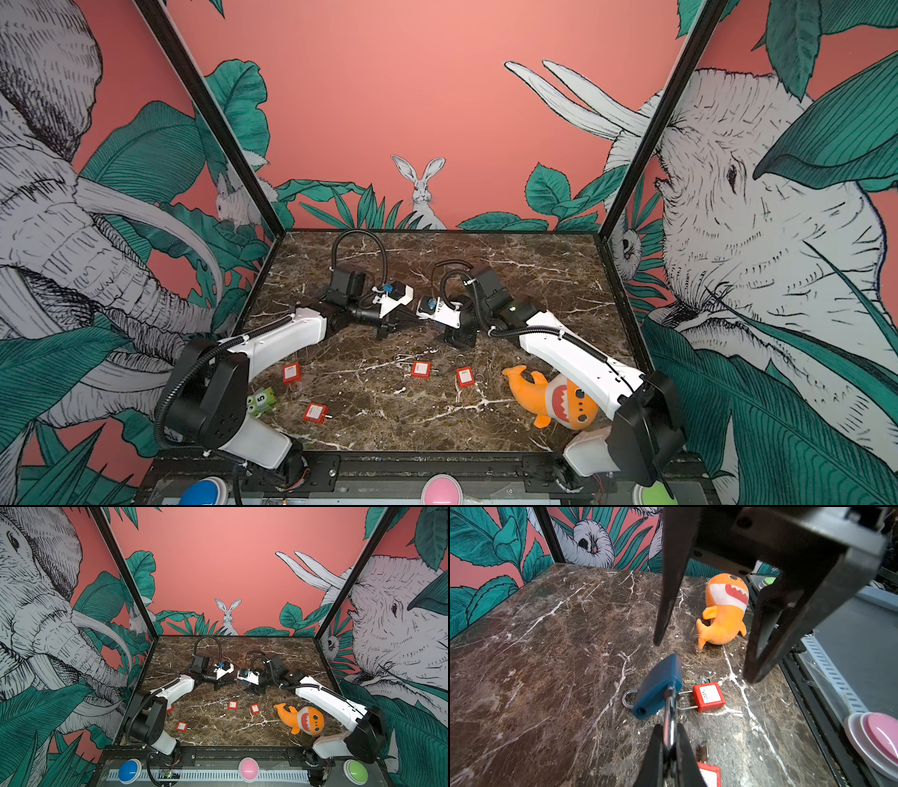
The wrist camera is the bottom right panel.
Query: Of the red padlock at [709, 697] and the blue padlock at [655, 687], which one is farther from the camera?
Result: The red padlock.
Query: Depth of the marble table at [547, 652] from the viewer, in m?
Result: 0.328 meters.
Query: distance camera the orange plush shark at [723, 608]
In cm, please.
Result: 36.6 centimeters.
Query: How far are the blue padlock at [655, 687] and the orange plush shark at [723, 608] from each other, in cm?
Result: 31.0 centimeters.
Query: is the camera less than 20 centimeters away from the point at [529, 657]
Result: No.
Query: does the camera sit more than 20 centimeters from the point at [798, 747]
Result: Yes.
